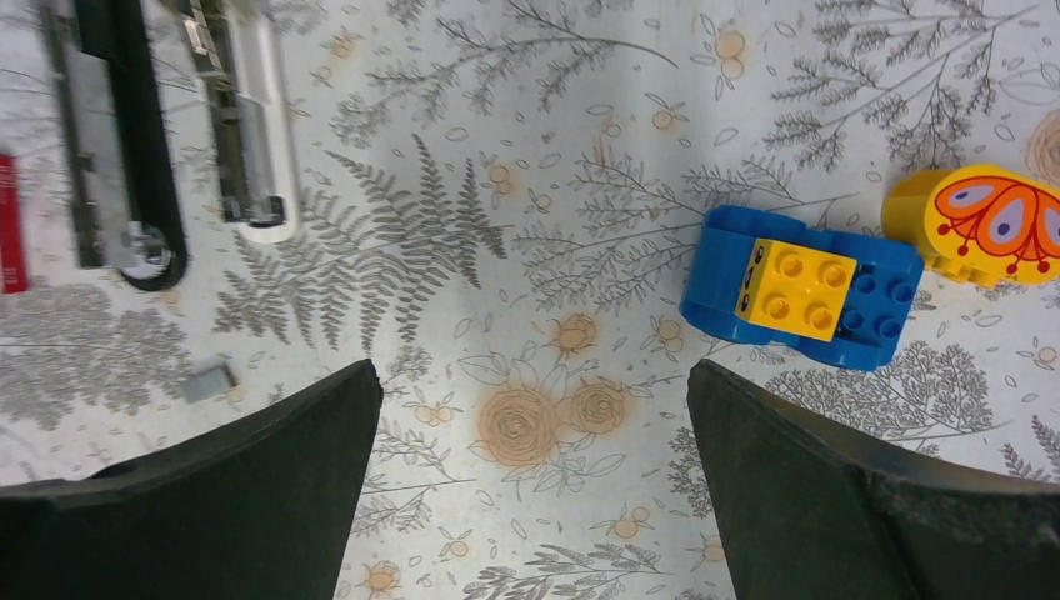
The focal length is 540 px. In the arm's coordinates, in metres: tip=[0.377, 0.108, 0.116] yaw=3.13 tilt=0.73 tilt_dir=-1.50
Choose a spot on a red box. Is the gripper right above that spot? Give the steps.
Red box: at (13, 249)
Going straight down, the gripper lands at: (552, 307)
Gap right in the image ~ -0.271 m
Gap up in the image ~ 0.030 m
Image right, in the arm's axes = (cos(yaw), sin(yaw)) = (cos(3.13), sin(3.13)) = (-1.000, 0.012)
Image up, in the arm's axes = (-sin(yaw), cos(yaw)) = (-0.012, -1.000)
Move = gap right * image right + gap up * image up = -0.271 * (-1.000, 0.012) + 0.030 * (-0.012, -1.000) = (0.271, -0.033) m
Goal = tip + move = (0.377, 0.108) + (0.271, -0.033) = (0.648, 0.075) m
Distance to move = sqrt(0.271**2 + (-0.033)**2) = 0.273 m
Lined up (within 0.02 m)? 0.273 >= 0.02, so no
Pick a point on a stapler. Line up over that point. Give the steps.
Stapler: at (123, 203)
Going straight down, the gripper lands at: (552, 307)
Gap right in the image ~ -0.196 m
Gap up in the image ~ 0.052 m
Image right, in the arm's axes = (cos(yaw), sin(yaw)) = (cos(3.13), sin(3.13)) = (-1.000, 0.012)
Image up, in the arm's axes = (-sin(yaw), cos(yaw)) = (-0.012, -1.000)
Move = gap right * image right + gap up * image up = -0.196 * (-1.000, 0.012) + 0.052 * (-0.012, -1.000) = (0.195, -0.054) m
Goal = tip + move = (0.377, 0.108) + (0.195, -0.054) = (0.572, 0.054) m
Distance to move = sqrt(0.195**2 + (-0.054)**2) = 0.202 m
Already lined up (within 0.02 m)? 0.202 >= 0.02, so no
